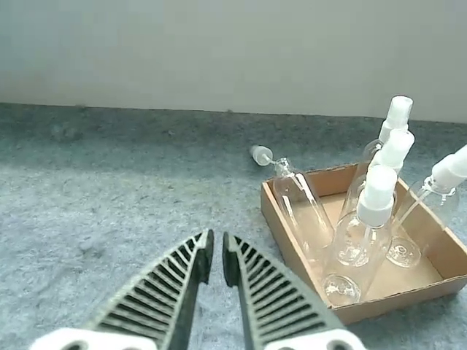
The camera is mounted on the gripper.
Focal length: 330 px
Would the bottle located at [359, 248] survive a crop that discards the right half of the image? no
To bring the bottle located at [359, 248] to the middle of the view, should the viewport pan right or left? right
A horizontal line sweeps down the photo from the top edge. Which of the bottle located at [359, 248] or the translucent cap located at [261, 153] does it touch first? the translucent cap
